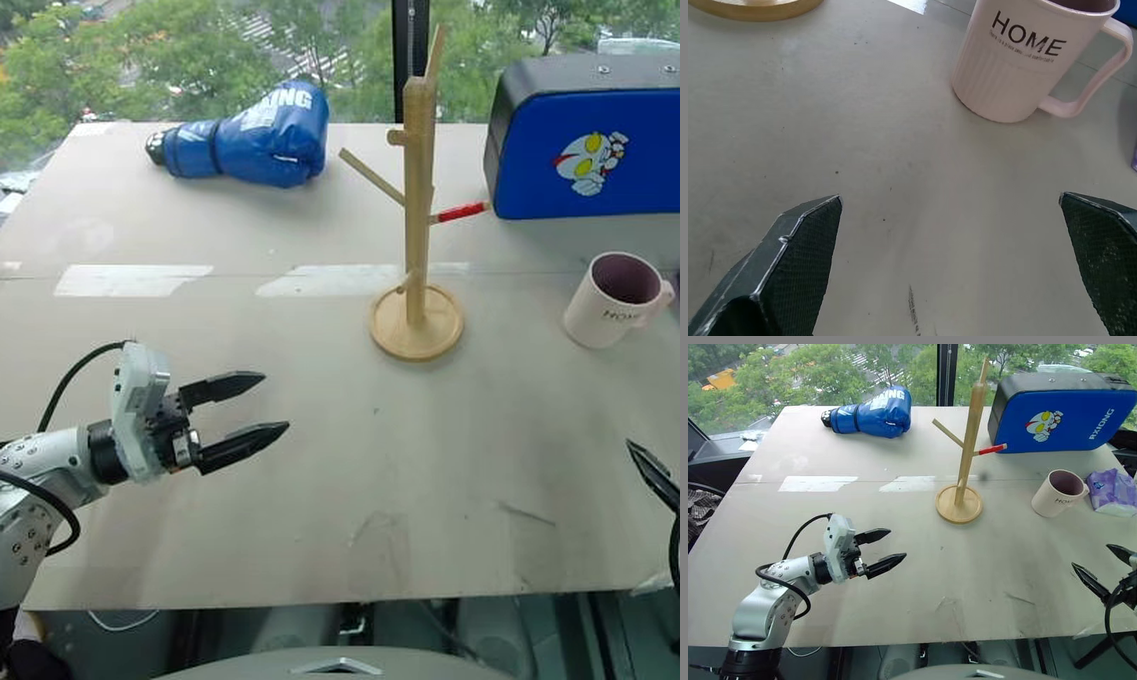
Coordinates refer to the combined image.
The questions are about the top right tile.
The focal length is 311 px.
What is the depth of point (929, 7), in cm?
28.9
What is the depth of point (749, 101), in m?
0.197
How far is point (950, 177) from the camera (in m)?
0.193
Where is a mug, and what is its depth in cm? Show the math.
Location: (1029, 48)
Opposite edges: (960, 52), (1131, 52)
Apparent size = 1131 - 960 = 171 px
True size ≈ 10.5 cm
Distance from the camera = focal length · true size / apparent size = 311 · 10.5 / 171 = 19.1 cm
